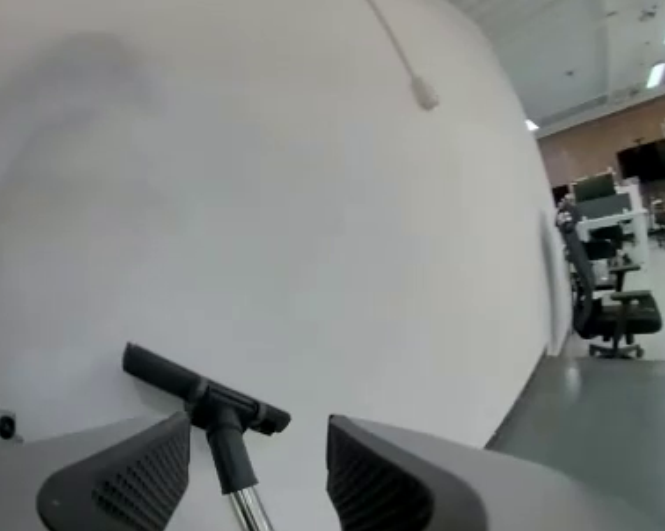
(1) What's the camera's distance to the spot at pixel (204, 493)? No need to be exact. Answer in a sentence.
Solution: The distance from the camera to the spot at pixel (204, 493) is 32 cm.
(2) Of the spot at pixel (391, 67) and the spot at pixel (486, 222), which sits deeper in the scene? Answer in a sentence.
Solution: Comparing how far the spot at pixel (391, 67) and the spot at pixel (486, 222) are from the camera, the farther is the spot at pixel (486, 222).
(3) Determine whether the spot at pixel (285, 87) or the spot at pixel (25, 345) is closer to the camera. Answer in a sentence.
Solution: In the depth comparison of the spot at pixel (285, 87) and the spot at pixel (25, 345), the closer one is the spot at pixel (25, 345).
